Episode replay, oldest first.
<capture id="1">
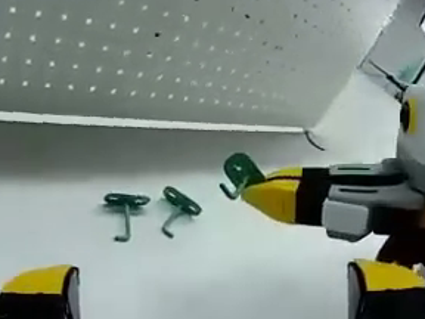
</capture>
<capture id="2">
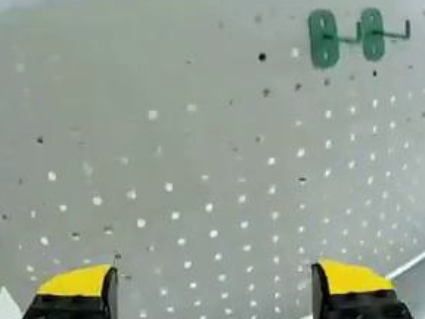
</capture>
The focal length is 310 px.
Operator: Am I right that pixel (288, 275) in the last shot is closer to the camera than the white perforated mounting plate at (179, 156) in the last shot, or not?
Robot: No
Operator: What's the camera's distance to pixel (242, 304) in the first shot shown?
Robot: 27.0 cm
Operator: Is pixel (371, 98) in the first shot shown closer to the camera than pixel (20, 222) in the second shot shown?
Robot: No
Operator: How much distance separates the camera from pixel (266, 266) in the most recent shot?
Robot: 27.2 cm
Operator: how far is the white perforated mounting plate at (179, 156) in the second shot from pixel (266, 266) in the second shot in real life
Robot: 13.8 cm
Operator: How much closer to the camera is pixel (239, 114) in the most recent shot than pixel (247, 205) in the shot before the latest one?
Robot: 16.8 cm
